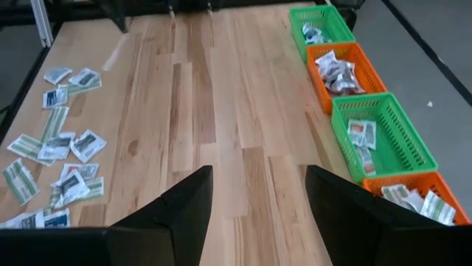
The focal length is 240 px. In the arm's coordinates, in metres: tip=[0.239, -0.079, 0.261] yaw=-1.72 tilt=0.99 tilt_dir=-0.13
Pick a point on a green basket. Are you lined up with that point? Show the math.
Green basket: at (402, 157)
Spot straight below the gripper: (253, 262)
Gap right in the picture ≈ 0.251 m
Gap up in the picture ≈ 0.151 m
Picture right, in the arm's axes = (cos(yaw), sin(yaw)) = (cos(-1.72), sin(-1.72)) = (-0.149, -0.989)
Picture up, in the arm's axes = (-sin(yaw), cos(yaw)) = (0.989, -0.149)
Move = gap right × picture right + gap up × picture up = 0.251 × (-0.149, -0.989) + 0.151 × (0.989, -0.149) = (0.112, -0.271) m
Goal = tip + move = (0.239, -0.079) + (0.112, -0.271) = (0.351, -0.350) m
Distance to move = √(0.112² + (-0.271)²) = 0.293 m
Lined up (within 0.02 m)? 0.293 ≥ 0.02, so no
